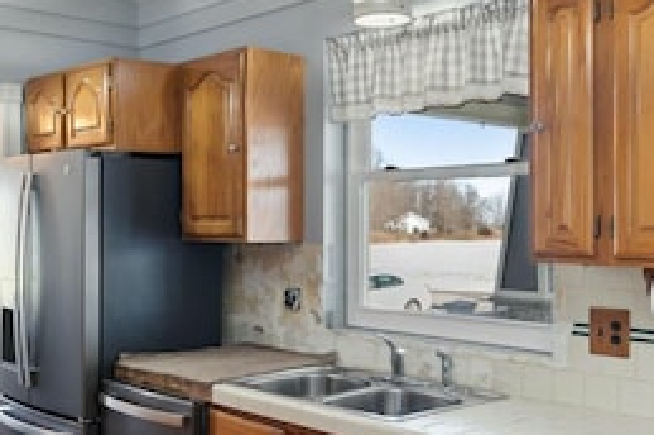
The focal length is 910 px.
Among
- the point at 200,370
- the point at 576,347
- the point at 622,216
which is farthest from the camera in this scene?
the point at 200,370

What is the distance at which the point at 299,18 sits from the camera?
3.79 metres

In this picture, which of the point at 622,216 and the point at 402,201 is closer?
the point at 622,216

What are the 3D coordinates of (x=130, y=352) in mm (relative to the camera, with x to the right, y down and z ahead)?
(-790, 541, 3579)

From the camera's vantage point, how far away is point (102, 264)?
351 centimetres

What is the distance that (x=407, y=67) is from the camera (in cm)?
329

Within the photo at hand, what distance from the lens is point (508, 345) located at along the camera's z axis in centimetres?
305

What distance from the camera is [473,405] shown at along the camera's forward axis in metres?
2.74

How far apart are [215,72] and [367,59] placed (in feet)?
2.04

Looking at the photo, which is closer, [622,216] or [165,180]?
[622,216]

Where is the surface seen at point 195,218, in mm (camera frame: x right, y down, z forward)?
(-537, 7, 3687)

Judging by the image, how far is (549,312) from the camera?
2.97m

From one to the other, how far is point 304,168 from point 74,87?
1.07 metres

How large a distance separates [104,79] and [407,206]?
4.36ft

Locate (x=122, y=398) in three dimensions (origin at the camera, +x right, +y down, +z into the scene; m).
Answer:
(-0.77, 0.68, 3.34)

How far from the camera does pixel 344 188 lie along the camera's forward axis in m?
3.67

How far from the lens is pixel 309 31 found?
12.3 ft

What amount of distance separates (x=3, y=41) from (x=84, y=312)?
4.93 feet

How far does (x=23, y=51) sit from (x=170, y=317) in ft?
4.95

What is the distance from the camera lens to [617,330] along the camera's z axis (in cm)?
266

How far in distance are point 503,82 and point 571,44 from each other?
0.52 metres

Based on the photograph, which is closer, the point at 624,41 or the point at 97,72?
the point at 624,41

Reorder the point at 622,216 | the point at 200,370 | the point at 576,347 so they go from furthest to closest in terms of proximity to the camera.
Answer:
the point at 200,370 → the point at 576,347 → the point at 622,216
